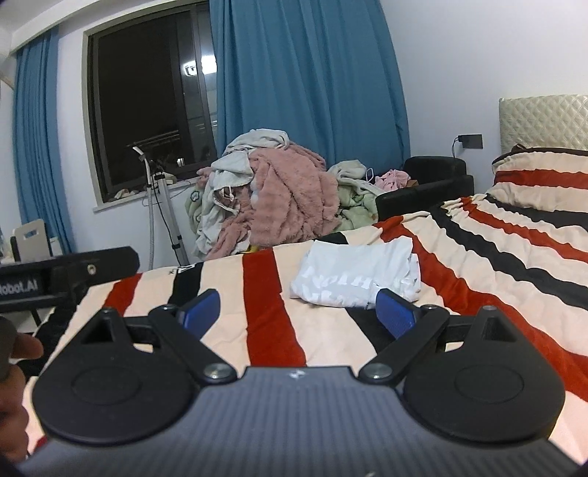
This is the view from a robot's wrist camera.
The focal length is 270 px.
In the actual world, the point at (491, 252) is how far from the point at (262, 93)?
1.63 meters
From the camera's point of view, which is nearer: the point at (205, 144) or the point at (491, 252)?
The point at (491, 252)
Guess how far the point at (509, 257) is from the lens.
0.52 meters
What is the distance between the point at (509, 257) and the point at (323, 83), measured point to point?
1.67 meters
